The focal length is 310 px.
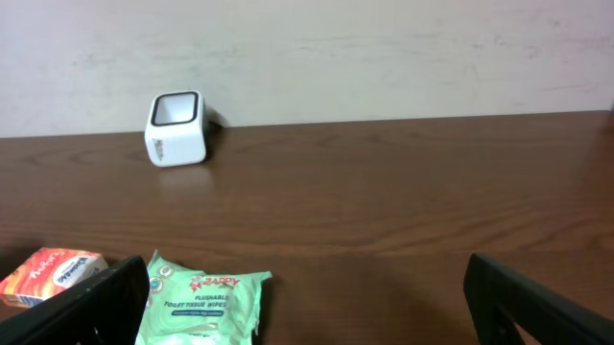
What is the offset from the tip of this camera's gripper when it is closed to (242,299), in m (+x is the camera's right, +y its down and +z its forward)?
(-0.049, 0.067, 0.150)

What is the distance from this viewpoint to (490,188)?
392 mm

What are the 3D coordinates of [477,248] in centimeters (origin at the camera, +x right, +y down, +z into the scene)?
(17.2, 7.7, 30.8)

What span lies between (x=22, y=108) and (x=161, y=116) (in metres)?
0.341

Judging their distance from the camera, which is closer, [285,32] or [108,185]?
[108,185]

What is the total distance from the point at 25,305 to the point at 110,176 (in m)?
0.235

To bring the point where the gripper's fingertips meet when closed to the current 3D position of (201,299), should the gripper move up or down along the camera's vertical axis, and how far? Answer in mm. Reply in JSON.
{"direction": "down", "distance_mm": 68}

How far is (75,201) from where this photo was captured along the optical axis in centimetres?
42.4

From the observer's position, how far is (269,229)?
352 mm

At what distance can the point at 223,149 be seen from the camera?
530 mm

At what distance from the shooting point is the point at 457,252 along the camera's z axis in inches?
12.04

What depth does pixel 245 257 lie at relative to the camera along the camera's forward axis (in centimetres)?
31.9

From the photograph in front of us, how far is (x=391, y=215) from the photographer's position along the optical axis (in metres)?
0.360

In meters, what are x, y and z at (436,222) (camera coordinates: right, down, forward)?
(0.147, 0.057, 0.344)

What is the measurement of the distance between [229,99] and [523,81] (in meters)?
0.539

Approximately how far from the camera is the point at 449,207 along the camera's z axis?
1.198ft

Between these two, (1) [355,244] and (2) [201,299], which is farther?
(1) [355,244]

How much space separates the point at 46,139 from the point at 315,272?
0.634 m

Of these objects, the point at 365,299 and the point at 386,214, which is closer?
the point at 365,299

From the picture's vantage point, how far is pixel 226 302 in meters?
0.241

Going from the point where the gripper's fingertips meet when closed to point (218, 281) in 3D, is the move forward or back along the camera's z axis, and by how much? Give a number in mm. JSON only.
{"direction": "forward", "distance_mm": 163}

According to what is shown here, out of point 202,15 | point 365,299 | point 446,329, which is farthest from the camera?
point 202,15

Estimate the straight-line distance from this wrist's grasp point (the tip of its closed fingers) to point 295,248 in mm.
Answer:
235

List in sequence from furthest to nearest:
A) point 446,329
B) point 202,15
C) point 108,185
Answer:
point 202,15 → point 108,185 → point 446,329

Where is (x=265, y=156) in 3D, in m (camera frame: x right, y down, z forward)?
(-0.062, -0.023, 0.497)

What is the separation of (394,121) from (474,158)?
17.0cm

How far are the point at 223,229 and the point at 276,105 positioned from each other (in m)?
0.303
